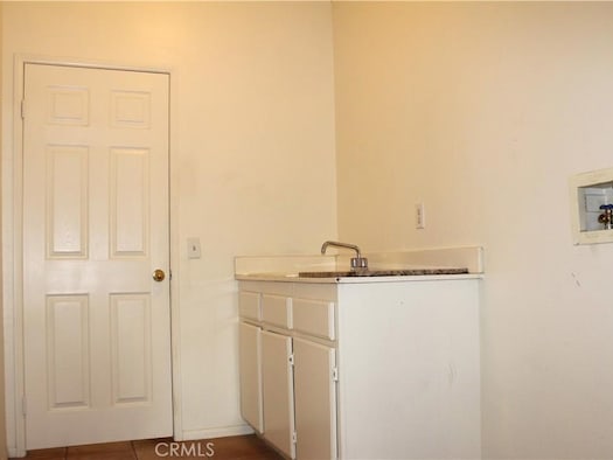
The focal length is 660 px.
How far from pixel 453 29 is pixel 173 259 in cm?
179

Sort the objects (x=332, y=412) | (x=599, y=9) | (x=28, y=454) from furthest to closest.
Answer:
(x=28, y=454) → (x=332, y=412) → (x=599, y=9)

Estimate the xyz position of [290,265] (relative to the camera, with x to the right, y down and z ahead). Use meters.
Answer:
(-0.09, 0.19, 3.60)

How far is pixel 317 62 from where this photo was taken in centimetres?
377

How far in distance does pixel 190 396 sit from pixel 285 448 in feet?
2.80

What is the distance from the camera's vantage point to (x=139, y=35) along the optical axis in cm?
347

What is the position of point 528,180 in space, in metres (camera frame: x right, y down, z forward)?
(0.73, -0.16, 2.16)

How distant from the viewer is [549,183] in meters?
2.06

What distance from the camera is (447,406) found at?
2.36 metres

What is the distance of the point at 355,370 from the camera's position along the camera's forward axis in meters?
2.25

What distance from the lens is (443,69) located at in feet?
8.68

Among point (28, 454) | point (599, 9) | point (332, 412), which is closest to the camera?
point (599, 9)

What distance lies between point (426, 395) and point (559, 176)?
882 mm

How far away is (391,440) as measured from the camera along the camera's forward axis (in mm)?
2269

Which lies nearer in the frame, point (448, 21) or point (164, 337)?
point (448, 21)

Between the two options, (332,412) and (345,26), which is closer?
(332,412)

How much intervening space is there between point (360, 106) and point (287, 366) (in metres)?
1.44

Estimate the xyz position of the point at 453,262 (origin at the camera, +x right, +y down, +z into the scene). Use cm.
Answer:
(57, 12, 256)

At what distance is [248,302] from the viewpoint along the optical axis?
10.9 feet

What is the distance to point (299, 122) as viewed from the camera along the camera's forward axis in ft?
12.2

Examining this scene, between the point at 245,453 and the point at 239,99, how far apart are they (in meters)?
1.85

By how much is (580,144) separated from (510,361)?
0.78 meters

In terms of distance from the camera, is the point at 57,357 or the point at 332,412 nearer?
the point at 332,412
